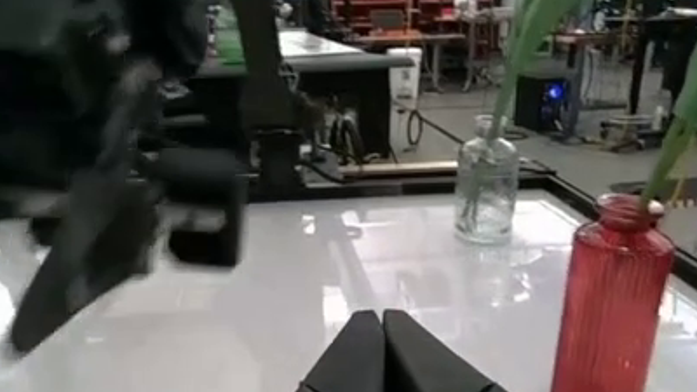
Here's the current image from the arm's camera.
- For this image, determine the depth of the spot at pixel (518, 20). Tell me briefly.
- Depth: 0.570 meters.
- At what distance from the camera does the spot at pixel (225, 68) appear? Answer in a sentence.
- It's about 1.085 meters away.
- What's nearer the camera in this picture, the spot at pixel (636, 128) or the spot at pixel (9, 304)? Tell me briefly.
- Looks like the spot at pixel (9, 304).
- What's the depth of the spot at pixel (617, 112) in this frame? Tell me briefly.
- Roughly 5.064 meters from the viewpoint.
